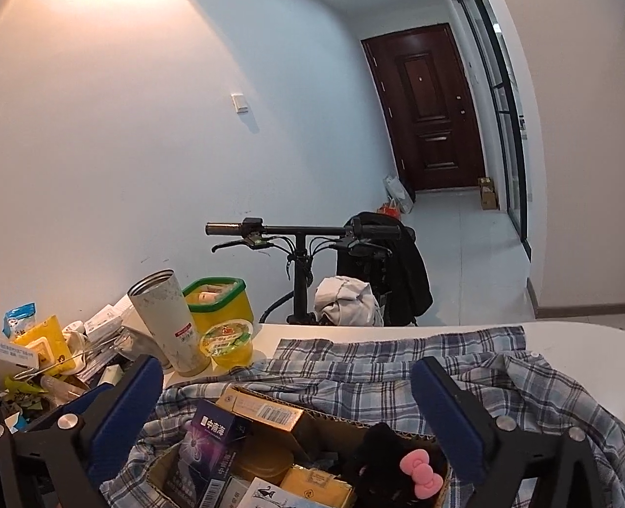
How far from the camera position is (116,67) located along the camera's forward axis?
2.222 feet

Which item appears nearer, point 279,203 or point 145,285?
point 145,285

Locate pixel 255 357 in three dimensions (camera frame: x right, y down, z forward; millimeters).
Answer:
(-90, 166, 455)

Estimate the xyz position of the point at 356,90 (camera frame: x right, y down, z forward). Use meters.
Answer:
(0.464, -1.622, 2.670)

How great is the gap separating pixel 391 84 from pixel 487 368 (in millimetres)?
3883

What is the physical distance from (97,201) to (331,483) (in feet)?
2.796

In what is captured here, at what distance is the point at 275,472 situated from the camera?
18.7 cm

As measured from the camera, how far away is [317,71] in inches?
76.22

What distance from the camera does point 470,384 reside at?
11.04 inches

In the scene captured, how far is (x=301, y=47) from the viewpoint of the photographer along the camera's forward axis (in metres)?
1.768

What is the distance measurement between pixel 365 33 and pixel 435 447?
4.181 meters

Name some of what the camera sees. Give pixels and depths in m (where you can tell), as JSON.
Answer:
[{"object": "bicycle handlebar", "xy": [300, 229], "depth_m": 0.747}, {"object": "white bench", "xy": [580, 336]}, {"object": "pink bow", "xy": [420, 476], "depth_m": 0.139}]

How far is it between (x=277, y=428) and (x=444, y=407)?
16.2 centimetres

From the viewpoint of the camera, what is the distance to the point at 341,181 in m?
2.139

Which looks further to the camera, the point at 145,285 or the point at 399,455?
the point at 145,285

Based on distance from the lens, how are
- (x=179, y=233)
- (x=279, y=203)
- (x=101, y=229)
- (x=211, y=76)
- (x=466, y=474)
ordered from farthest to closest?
(x=279, y=203) > (x=211, y=76) > (x=179, y=233) > (x=101, y=229) > (x=466, y=474)

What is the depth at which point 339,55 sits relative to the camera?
2.398 metres

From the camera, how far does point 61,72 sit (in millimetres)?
512
